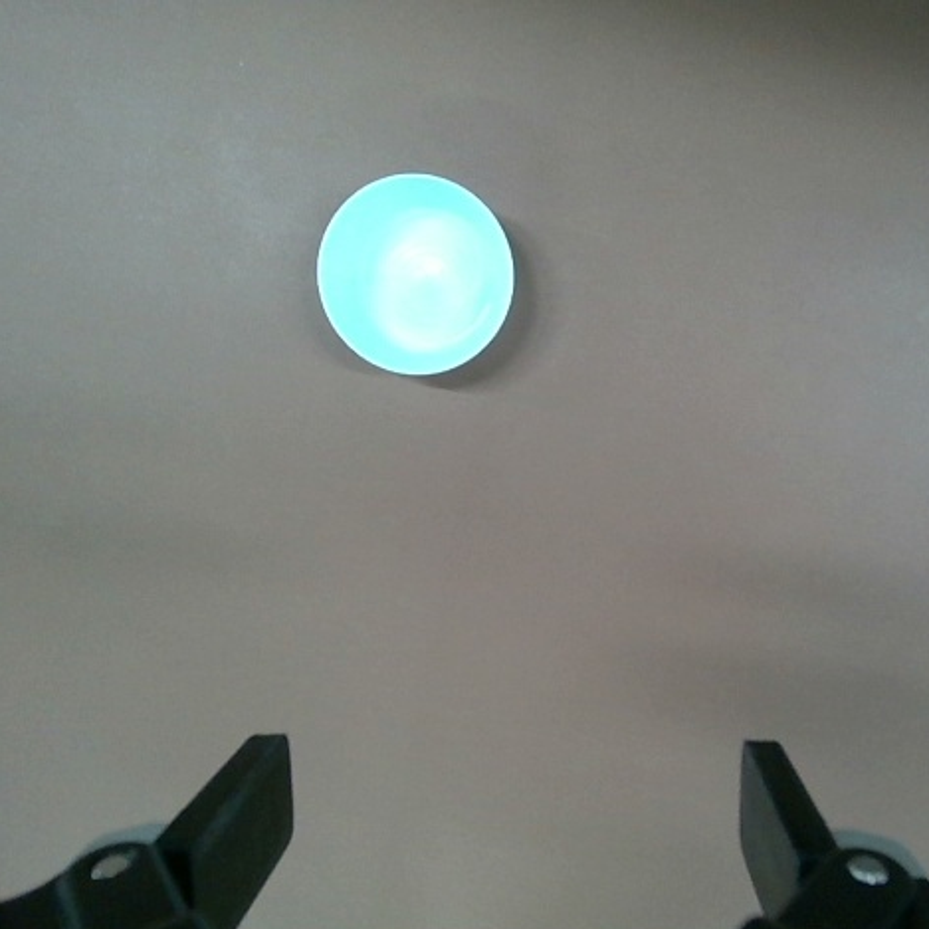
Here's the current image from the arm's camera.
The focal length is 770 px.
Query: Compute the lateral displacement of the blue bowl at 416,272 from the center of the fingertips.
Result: Approximately 3.5 in left.
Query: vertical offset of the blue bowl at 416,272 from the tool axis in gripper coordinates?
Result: The gripper should go 6.1 in up.
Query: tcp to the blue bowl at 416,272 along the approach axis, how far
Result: 14.1 in along the approach axis.
